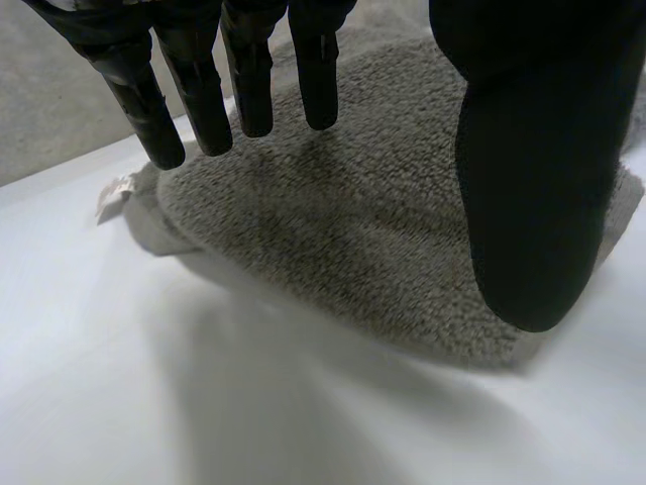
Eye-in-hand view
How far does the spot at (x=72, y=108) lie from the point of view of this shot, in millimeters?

It's roughly 605mm from the lens.

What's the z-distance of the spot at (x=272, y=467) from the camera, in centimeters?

Estimated at 22.4cm.

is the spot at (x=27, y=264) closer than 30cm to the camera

nope

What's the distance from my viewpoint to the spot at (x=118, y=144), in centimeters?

The depth is 64.4cm.

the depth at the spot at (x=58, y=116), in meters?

I'd say 0.598m.

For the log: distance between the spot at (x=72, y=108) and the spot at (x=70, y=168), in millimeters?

roughly 93mm

